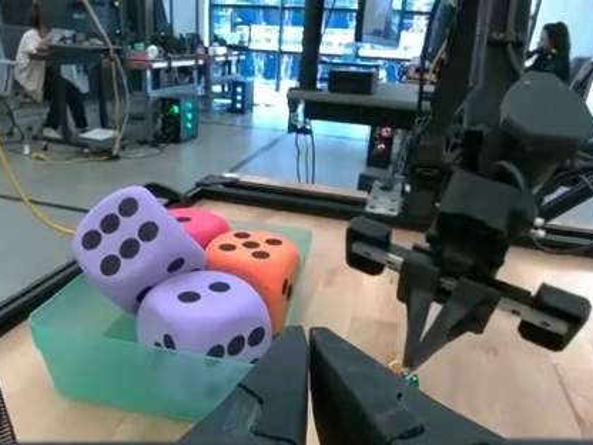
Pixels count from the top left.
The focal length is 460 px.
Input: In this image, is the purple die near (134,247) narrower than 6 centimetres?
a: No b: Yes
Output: a
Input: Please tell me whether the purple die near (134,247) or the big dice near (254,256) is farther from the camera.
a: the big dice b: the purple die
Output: a
